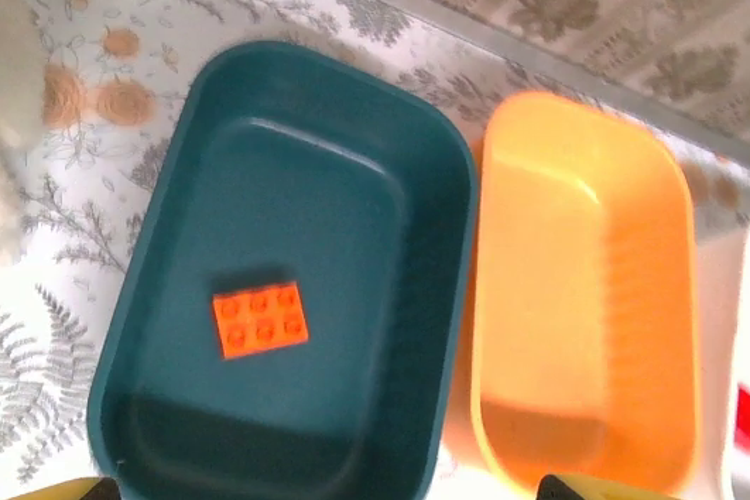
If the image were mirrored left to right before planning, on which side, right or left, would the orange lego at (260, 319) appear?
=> right
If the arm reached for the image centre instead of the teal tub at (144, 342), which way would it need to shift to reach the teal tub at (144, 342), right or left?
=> left
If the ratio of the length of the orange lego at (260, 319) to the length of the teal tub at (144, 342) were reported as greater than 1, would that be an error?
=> yes
